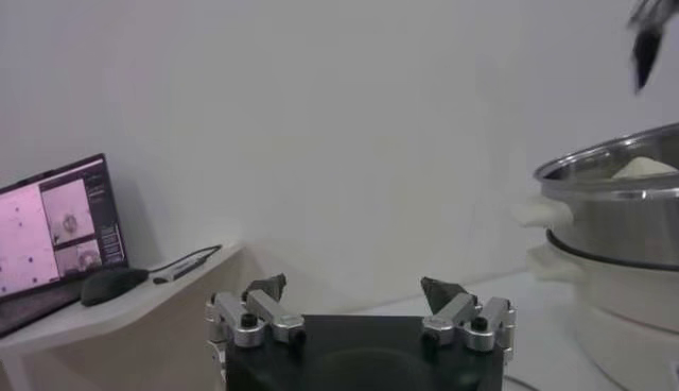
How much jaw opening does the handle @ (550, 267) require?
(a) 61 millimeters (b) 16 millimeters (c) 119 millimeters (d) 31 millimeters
d
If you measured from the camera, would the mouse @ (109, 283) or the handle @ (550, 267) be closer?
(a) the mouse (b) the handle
b
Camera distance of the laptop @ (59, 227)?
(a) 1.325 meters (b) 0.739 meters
b
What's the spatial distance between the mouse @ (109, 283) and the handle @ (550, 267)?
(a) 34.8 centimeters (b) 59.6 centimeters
b
